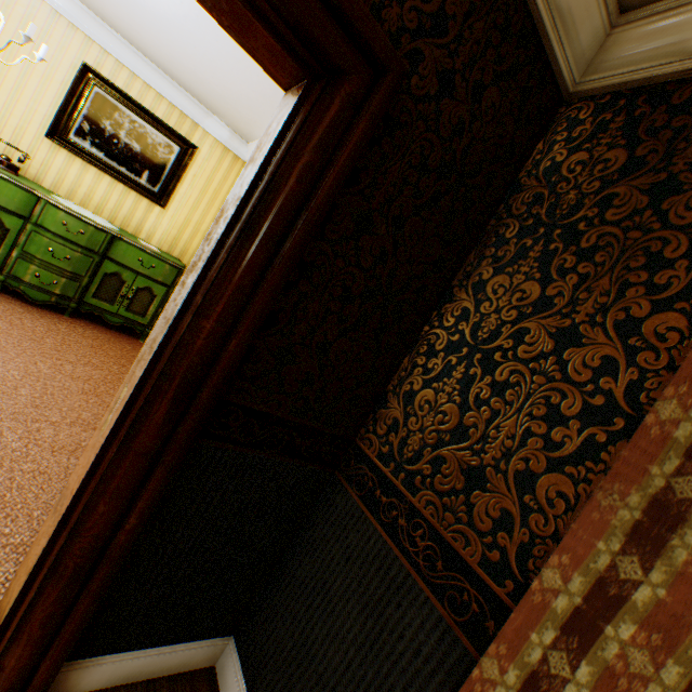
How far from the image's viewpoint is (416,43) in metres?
1.07

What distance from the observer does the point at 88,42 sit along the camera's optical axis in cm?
405

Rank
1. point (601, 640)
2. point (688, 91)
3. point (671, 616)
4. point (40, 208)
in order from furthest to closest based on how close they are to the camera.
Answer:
point (40, 208) > point (688, 91) > point (601, 640) > point (671, 616)

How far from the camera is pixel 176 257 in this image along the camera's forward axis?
5.21m

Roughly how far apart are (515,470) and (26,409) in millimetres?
3133

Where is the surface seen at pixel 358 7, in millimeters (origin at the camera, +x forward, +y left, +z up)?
(883, -32, 865)

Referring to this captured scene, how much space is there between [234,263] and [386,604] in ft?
4.05

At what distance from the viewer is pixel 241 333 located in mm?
1044

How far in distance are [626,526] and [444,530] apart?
520 millimetres

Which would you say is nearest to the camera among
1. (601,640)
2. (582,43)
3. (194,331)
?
(601,640)

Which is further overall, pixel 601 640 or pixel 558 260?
pixel 558 260

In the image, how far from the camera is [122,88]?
434 cm

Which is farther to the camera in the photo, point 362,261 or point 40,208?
point 40,208

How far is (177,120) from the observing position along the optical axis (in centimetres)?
472

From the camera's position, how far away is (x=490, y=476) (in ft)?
3.63

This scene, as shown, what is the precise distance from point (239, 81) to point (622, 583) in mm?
4477

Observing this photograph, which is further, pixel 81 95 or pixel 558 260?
pixel 81 95

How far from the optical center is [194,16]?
9.33 feet

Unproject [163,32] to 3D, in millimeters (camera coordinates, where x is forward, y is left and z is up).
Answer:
(3400, 1791, 3076)

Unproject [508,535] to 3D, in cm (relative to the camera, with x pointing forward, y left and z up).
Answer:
(101, -47, -55)

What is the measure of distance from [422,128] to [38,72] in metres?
5.23

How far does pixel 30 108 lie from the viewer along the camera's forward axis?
4.01 metres

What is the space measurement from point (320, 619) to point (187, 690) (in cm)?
74
